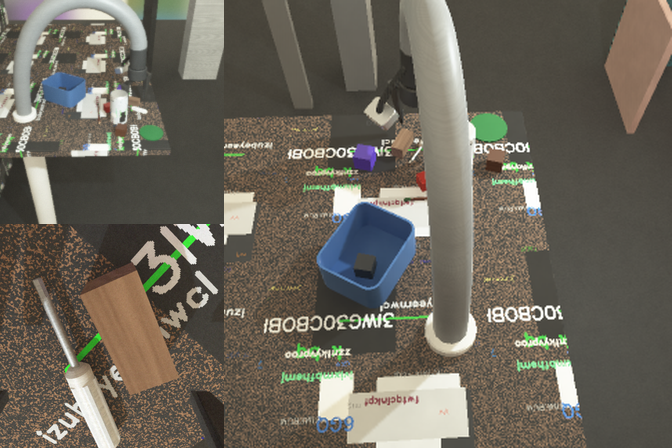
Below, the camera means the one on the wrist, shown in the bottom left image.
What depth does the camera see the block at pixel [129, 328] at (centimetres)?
Close to 11.4cm.
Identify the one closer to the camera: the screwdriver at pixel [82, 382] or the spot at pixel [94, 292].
The spot at pixel [94, 292] is nearer.
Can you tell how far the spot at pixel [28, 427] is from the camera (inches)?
Maybe 6.9in.
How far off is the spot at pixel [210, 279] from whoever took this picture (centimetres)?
I'd estimate 13.3cm.
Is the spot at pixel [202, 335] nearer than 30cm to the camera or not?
Yes
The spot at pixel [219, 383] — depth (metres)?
Maybe 0.160m.
